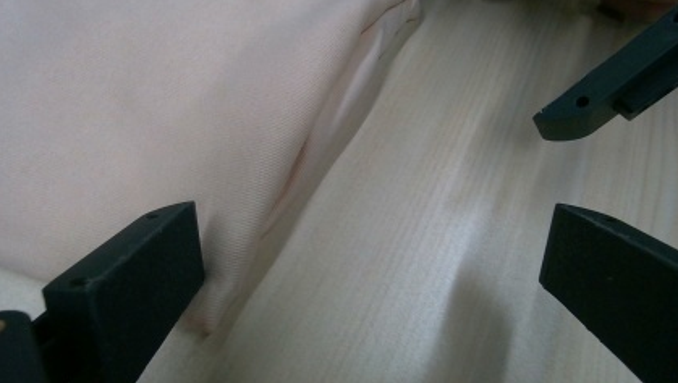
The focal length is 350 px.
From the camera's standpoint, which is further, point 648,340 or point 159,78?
point 159,78

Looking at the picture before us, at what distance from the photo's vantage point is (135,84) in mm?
104

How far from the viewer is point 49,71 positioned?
4.16 inches

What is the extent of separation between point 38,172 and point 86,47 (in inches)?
1.72

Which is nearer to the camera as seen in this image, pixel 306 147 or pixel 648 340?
pixel 648 340

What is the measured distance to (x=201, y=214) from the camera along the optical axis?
0.298ft

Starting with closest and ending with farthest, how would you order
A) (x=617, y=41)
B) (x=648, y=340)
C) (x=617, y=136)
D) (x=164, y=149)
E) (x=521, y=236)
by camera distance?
(x=648, y=340) → (x=164, y=149) → (x=521, y=236) → (x=617, y=136) → (x=617, y=41)

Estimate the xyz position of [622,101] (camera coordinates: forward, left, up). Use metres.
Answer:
(0.093, -0.076, 0.024)

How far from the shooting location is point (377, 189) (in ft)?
0.392

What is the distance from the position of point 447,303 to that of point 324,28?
3.60 inches

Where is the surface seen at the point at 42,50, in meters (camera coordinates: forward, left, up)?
(0.109, 0.092, 0.044)

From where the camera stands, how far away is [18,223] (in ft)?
0.289

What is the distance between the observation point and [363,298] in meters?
0.103

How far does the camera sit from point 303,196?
0.380ft

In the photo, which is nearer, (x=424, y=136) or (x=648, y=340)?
(x=648, y=340)

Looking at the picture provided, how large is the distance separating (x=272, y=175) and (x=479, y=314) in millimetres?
74

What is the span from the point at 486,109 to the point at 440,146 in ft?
0.095

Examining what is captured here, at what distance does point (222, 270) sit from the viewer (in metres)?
0.088

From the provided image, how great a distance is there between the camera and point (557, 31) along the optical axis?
168 millimetres

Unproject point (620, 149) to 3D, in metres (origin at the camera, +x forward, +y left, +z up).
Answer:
(0.140, -0.113, 0.017)

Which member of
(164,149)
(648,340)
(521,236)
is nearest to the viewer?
(648,340)

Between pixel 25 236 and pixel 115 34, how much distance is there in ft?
0.221

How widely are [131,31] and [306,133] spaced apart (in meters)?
0.068
